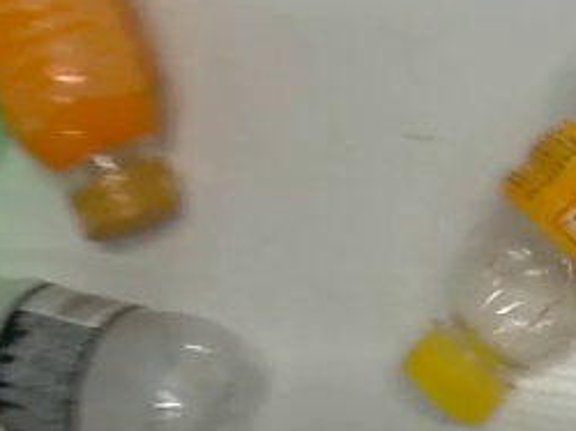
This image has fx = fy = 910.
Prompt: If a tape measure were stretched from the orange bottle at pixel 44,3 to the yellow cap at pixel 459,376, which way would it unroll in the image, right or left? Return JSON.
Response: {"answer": "right"}

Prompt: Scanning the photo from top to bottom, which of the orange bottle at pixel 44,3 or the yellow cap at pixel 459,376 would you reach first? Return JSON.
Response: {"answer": "the orange bottle"}

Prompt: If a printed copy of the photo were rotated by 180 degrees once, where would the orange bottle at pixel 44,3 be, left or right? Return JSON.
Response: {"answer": "right"}

